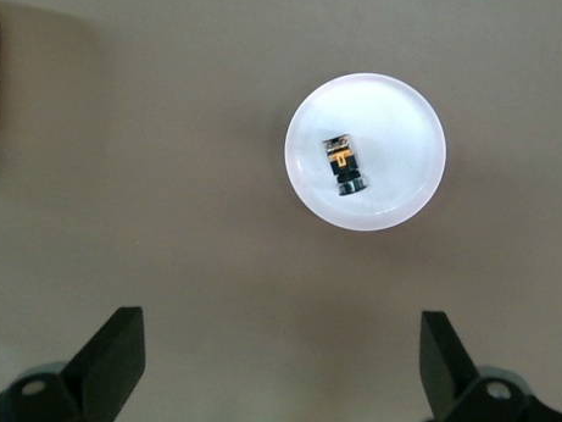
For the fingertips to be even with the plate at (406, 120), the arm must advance thirty-nine centimetres.
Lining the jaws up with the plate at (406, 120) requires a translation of twelve centimetres to the right and five centimetres up.
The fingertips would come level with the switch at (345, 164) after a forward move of thirty-eight centimetres.
